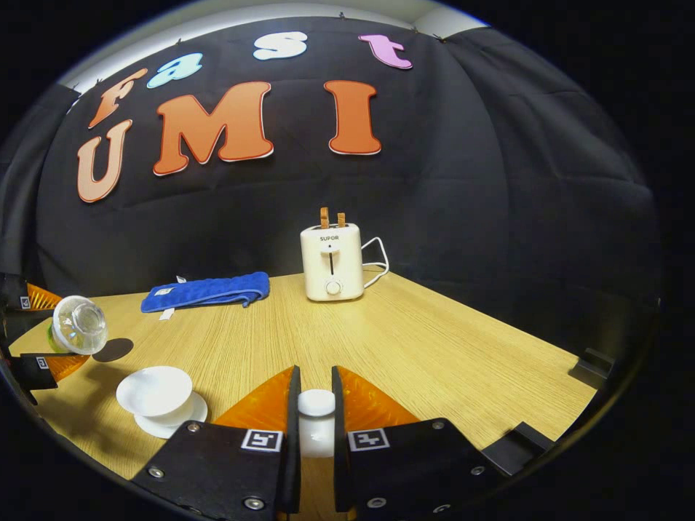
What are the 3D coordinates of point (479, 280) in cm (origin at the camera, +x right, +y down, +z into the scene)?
(42.5, 6.7, 65.3)

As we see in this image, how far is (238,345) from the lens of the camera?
0.996 feet

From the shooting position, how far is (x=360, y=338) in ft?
1.064

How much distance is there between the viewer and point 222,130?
0.499 meters

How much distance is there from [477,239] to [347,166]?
0.460 meters

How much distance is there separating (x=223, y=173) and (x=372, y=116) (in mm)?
490

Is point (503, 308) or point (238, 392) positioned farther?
point (503, 308)

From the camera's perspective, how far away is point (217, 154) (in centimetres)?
52.0

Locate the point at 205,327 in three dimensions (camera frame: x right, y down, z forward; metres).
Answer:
(-0.265, 0.144, 0.364)

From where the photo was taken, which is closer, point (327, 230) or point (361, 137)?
point (327, 230)

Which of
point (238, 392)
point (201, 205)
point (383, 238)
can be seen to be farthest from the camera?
point (383, 238)

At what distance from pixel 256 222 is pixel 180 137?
0.400 meters

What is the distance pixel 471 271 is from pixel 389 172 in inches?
16.88

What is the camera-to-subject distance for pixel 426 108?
60.4 centimetres

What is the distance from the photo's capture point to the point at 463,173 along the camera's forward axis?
60.8 cm

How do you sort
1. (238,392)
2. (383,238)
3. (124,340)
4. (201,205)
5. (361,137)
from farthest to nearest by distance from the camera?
(383,238) > (361,137) > (201,205) > (124,340) > (238,392)

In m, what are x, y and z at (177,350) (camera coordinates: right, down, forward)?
(-0.262, 0.162, 0.267)

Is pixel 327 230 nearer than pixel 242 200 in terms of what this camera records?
Yes

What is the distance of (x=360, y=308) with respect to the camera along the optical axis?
1.440ft

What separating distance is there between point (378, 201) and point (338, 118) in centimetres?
31.6

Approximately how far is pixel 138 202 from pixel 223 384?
2.181 ft

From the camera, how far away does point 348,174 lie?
641 millimetres

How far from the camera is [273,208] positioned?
0.616 m
